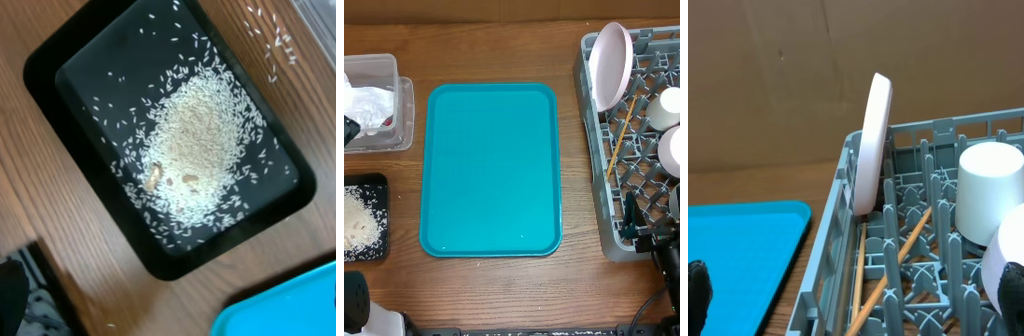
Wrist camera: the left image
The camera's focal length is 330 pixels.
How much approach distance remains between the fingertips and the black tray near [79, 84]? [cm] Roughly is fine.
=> Roughly 29 centimeters ahead of the tips.
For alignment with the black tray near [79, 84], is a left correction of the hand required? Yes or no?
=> yes
